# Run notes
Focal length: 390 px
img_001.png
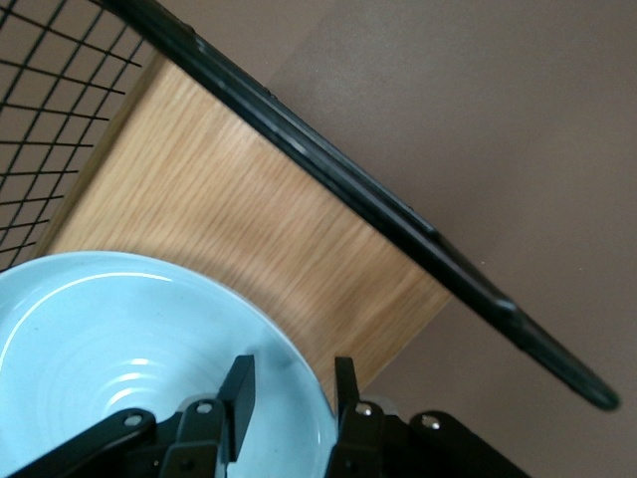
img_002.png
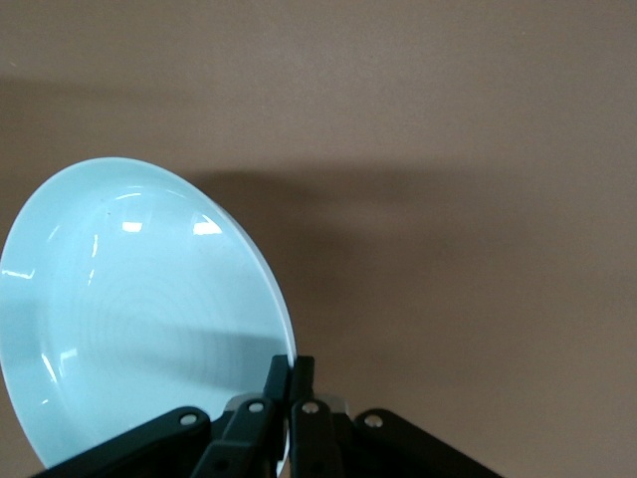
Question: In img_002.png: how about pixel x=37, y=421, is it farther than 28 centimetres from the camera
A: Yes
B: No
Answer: B: No

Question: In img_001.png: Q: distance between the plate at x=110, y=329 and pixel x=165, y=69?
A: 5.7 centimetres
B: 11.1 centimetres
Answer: B: 11.1 centimetres

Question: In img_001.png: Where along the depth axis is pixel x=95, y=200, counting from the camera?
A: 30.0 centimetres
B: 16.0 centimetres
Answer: B: 16.0 centimetres

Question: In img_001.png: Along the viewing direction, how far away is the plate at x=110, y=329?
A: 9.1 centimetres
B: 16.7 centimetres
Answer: B: 16.7 centimetres

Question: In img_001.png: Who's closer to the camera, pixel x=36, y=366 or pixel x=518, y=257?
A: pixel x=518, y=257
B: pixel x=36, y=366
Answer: B: pixel x=36, y=366

